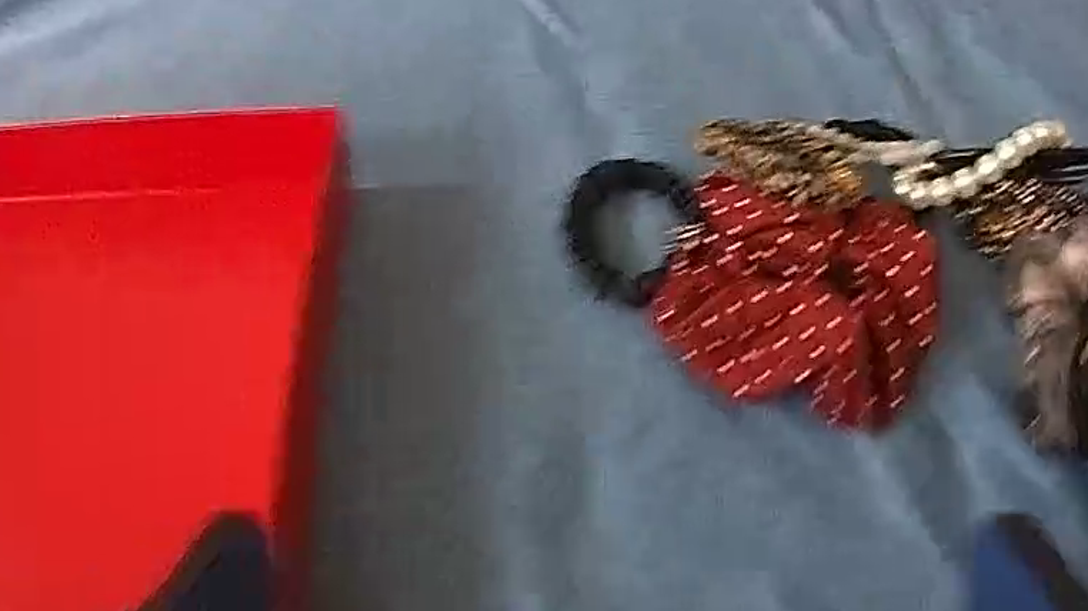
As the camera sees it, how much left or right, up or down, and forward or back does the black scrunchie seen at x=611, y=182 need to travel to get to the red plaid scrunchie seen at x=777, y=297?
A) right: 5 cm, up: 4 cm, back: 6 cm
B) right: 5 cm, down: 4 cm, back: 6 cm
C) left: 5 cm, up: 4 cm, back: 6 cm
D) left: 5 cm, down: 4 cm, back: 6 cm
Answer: B
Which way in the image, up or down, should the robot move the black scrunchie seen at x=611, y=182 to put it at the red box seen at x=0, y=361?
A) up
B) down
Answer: B
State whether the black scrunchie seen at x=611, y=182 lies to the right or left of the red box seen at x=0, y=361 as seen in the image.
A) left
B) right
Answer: B
